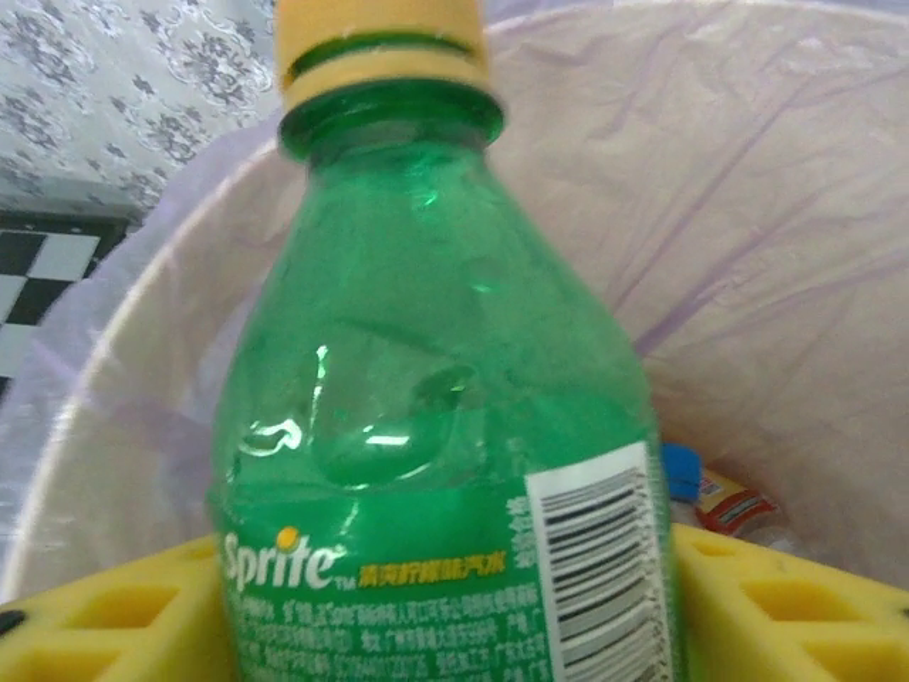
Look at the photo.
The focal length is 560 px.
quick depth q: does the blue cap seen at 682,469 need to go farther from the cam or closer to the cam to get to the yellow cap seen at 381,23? Closer
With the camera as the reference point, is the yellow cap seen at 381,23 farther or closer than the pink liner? Closer
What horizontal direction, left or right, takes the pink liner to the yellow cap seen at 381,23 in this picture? Left
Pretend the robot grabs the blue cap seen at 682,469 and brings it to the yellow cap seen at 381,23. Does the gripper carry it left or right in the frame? Left
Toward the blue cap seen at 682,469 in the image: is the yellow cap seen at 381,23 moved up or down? Down
